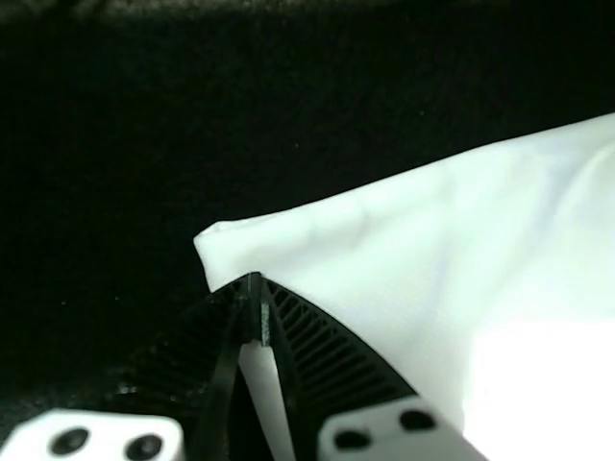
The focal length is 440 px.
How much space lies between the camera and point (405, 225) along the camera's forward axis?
6.51 inches

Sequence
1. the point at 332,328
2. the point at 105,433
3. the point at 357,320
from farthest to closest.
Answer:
the point at 357,320 → the point at 332,328 → the point at 105,433

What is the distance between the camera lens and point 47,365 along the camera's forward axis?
0.137 m

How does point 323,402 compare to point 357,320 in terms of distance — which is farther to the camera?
point 357,320

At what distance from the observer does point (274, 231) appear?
0.503 ft

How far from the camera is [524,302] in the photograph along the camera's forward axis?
0.168 metres

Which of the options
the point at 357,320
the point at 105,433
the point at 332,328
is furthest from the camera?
the point at 357,320

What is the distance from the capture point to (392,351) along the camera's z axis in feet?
0.508

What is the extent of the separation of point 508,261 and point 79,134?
16.0 cm

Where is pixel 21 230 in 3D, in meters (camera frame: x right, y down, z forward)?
(-0.085, 0.002, 0.136)

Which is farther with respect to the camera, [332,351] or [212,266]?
[212,266]

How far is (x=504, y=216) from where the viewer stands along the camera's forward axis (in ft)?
0.564

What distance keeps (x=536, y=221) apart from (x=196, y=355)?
0.465ft

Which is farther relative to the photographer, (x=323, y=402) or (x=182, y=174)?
(x=182, y=174)

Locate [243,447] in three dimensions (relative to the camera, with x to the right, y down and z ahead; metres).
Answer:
(-0.017, 0.070, 0.137)

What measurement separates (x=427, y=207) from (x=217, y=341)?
0.327 ft

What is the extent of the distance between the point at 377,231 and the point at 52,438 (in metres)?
0.120

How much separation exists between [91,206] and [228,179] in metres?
0.044

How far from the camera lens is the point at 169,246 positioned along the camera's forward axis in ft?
0.472

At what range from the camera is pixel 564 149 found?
0.176m

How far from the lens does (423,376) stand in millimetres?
156

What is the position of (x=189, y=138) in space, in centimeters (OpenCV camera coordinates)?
(-3.6, -2.9, 14.6)
